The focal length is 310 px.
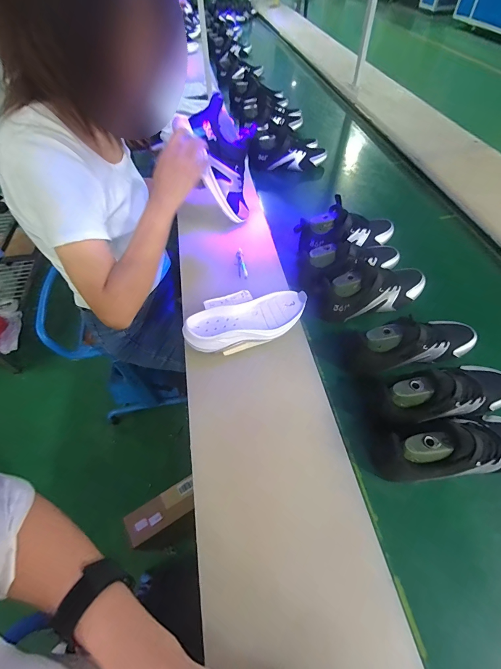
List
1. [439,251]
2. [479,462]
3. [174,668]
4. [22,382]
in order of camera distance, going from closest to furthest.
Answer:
1. [174,668]
2. [479,462]
3. [439,251]
4. [22,382]

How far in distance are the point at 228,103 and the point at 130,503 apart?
1.80m

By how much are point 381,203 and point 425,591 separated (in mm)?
946

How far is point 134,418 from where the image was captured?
1269mm

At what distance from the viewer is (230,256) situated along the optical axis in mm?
726

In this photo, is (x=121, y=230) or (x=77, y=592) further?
(x=121, y=230)

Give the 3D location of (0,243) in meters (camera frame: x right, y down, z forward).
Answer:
(-1.258, -0.457, 1.543)

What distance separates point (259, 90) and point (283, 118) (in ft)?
0.63

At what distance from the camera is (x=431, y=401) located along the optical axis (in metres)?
0.47

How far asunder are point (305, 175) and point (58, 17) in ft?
2.51

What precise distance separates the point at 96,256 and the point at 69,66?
11.93 inches

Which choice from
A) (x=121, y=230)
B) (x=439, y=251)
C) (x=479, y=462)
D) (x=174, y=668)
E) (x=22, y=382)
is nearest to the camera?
(x=174, y=668)

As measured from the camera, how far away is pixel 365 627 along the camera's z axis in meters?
0.36

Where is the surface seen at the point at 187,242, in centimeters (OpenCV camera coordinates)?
(-15.8, -22.9, 76.6)

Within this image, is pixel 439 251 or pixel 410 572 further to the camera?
pixel 439 251

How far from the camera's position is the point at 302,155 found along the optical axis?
3.363 ft

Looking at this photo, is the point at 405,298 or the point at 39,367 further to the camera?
the point at 39,367

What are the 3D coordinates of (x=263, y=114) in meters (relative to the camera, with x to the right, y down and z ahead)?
(0.047, -0.811, 1.133)

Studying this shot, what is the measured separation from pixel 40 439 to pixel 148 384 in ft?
2.31

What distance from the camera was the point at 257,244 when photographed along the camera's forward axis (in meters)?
0.75

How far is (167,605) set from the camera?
0.43 meters

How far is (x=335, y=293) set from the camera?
2.067 ft

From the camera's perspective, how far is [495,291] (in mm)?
726
